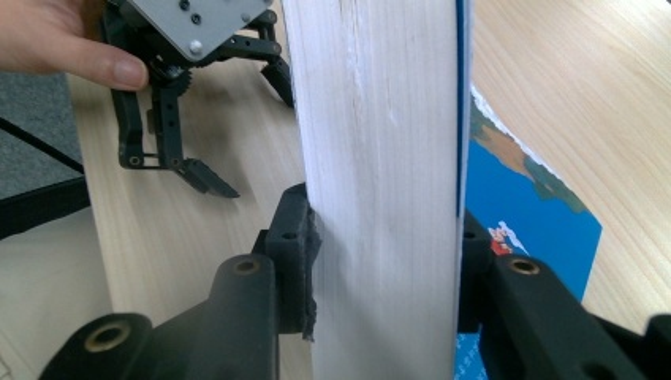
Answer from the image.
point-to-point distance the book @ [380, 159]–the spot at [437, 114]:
15 mm
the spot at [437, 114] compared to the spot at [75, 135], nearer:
The spot at [437, 114]
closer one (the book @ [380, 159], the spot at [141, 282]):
The book @ [380, 159]
